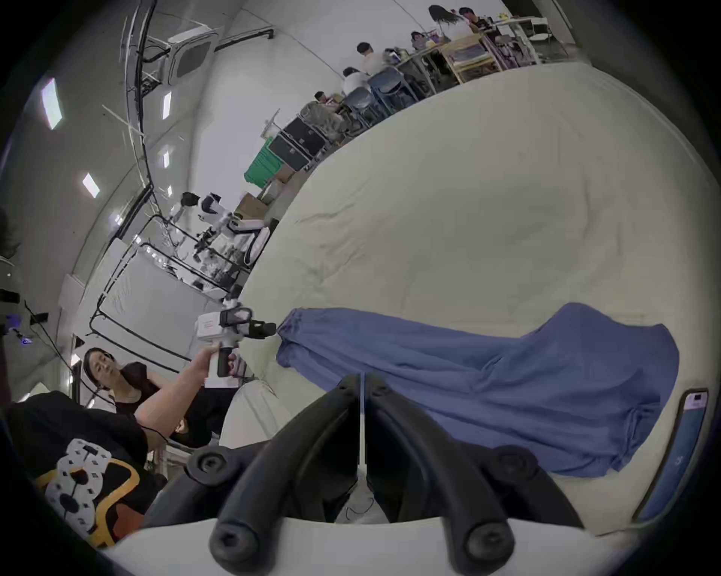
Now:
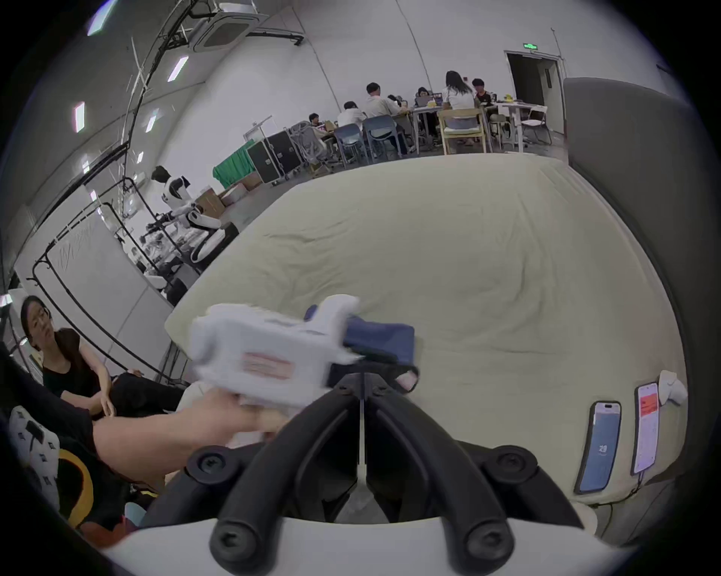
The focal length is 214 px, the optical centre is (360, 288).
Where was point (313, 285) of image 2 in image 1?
[339, 263]
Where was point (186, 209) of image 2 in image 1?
[225, 220]
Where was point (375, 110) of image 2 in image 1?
[375, 67]
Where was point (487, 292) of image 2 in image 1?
[545, 230]
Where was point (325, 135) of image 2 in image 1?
[337, 108]
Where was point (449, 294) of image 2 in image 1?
[494, 241]
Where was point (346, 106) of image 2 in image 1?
[345, 73]
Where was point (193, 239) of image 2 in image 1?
[243, 244]
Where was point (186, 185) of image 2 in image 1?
[217, 199]
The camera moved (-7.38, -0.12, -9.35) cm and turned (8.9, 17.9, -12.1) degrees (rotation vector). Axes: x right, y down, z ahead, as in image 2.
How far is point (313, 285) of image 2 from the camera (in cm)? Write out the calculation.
In image 1: (339, 263)
Lens distortion: small
Corrected for the turn = (339, 263) rotated by (-8.9, -17.9, 12.1) degrees = (271, 284)
Parallax in x = 271 - 313 = -42 px
Pixels from centre = 271 - 360 = -89 px
Depth = (focal length * move right - pixels from centre * move ahead) / parallax = (214 * (-7.38) - (-89) * (-9.35)) / (-42) = (-1579.32 - 832.15) / (-42) = -2411.47 / (-42) = 57.4 cm
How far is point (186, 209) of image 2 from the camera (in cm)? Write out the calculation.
In image 1: (225, 220)
Lens distortion: too large to triangulate
Estimated depth ~ 179.2 cm
